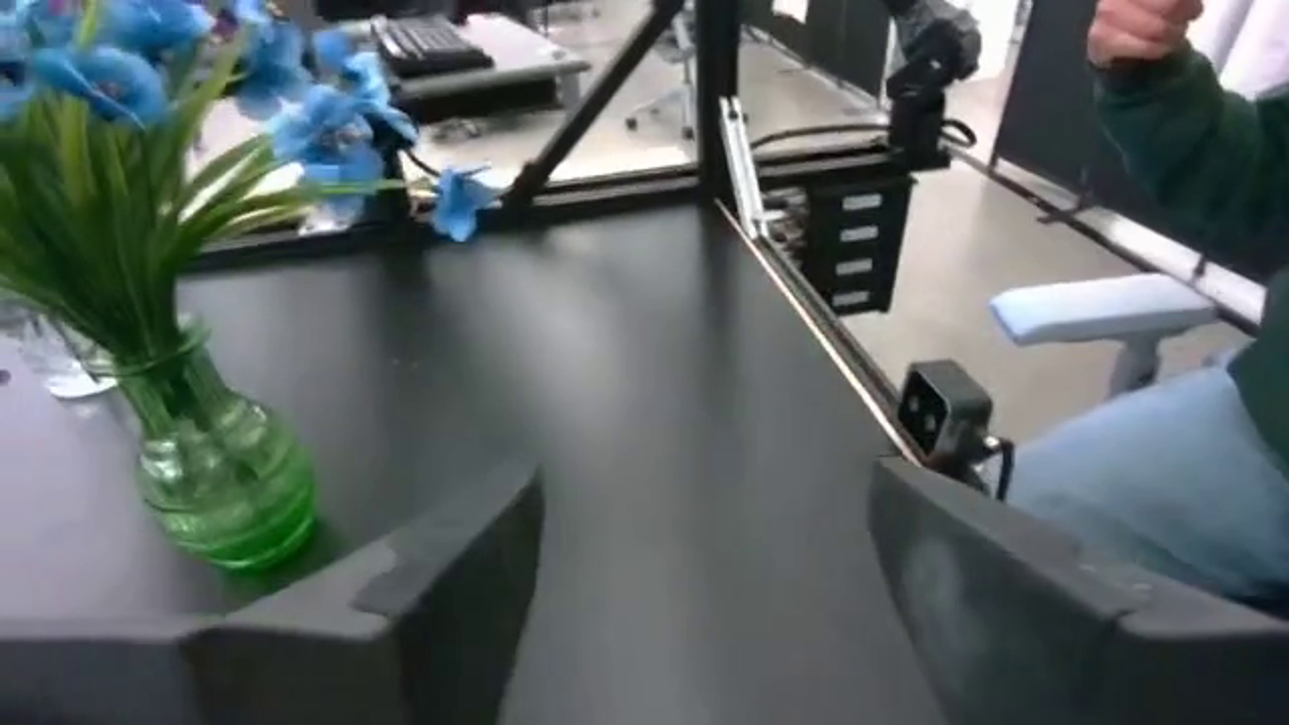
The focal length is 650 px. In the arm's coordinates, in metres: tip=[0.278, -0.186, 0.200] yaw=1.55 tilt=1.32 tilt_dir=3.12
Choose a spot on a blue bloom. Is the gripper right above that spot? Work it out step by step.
Blue bloom: at (101, 73)
Going straight down, the gripper lands: below the picture
Error right in the picture: about -0.182 m
Error up in the picture: about 0.139 m
Picture right, in the arm's axes = (cos(yaw), sin(yaw)) = (cos(1.55), sin(1.55)) = (0.021, 1.000)
Picture up, in the arm's axes = (-sin(yaw), cos(yaw)) = (-1.000, 0.021)
Move = error right * picture right + error up * picture up = -0.182 * (0.021, 1.000) + 0.139 * (-1.000, 0.021) = (-0.143, -0.179) m
Goal = tip + move = (0.278, -0.186) + (-0.143, -0.179) = (0.135, -0.365) m
Distance to move = sqrt((-0.143)^2 + (-0.179)^2) = 0.229 m
Lined up (within 0.02 m)? 0.229 >= 0.02, so no
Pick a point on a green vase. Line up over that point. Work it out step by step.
Green vase: at (226, 470)
Going straight down, the gripper lands: below the picture
Error right in the picture: about -0.213 m
Error up in the picture: about 0.148 m
Picture right, in the arm's axes = (cos(yaw), sin(yaw)) = (cos(1.55), sin(1.55)) = (0.021, 1.000)
Picture up, in the arm's axes = (-sin(yaw), cos(yaw)) = (-1.000, 0.021)
Move = error right * picture right + error up * picture up = -0.213 * (0.021, 1.000) + 0.148 * (-1.000, 0.021) = (-0.152, -0.210) m
Goal = tip + move = (0.278, -0.186) + (-0.152, -0.210) = (0.126, -0.396) m
Distance to move = sqrt((-0.152)^2 + (-0.210)^2) = 0.259 m
Lined up to begin with (within 0.02 m)? 0.259 >= 0.02, so no
